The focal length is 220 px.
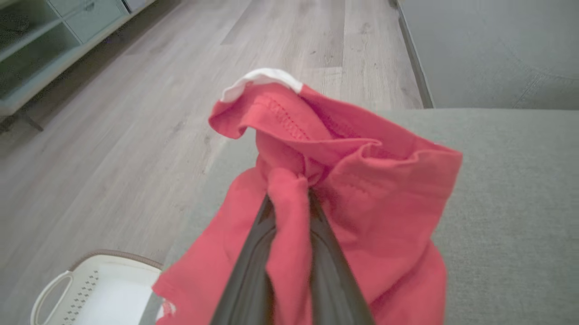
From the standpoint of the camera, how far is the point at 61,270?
0.626m

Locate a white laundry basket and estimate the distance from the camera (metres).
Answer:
(90, 293), 0.505 metres

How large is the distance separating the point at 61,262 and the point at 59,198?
28.1 cm

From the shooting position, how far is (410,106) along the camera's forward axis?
0.785 m

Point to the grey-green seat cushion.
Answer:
(506, 202)

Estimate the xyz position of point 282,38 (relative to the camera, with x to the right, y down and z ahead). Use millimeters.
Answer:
(-37, -766, 1239)

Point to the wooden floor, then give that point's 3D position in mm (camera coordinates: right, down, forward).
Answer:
[135, 135], at (-662, -163, 935)

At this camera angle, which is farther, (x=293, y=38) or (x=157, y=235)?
(x=293, y=38)

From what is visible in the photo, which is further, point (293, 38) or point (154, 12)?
point (154, 12)

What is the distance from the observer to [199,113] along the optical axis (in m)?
0.954

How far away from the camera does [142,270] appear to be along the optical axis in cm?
45.5

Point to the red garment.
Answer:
[362, 202]

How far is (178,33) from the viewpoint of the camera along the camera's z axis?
1.521 metres

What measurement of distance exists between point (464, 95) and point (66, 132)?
1577mm

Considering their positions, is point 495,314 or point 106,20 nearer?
point 495,314

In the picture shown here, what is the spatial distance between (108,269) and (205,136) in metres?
0.530

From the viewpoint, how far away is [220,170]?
0.278m

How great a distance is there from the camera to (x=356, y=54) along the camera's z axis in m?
1.033

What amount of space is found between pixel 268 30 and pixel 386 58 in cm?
74.3

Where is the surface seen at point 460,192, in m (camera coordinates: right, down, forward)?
(0.154, 0.017, 0.195)

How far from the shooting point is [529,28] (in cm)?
37.6
